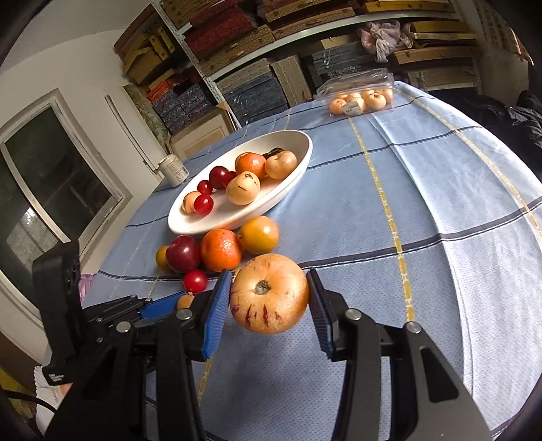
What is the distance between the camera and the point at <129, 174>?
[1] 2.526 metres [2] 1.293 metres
[2] 1.293 metres
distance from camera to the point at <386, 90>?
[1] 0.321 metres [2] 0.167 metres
[1] 0.321 metres
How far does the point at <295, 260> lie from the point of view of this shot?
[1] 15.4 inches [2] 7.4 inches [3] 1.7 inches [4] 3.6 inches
[2] 7.4 inches
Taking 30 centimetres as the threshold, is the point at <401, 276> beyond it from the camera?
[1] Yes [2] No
[2] No
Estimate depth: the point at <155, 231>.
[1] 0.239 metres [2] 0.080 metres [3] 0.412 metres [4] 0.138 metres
[3] 0.412 metres
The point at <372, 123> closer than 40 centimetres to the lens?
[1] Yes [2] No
[1] Yes
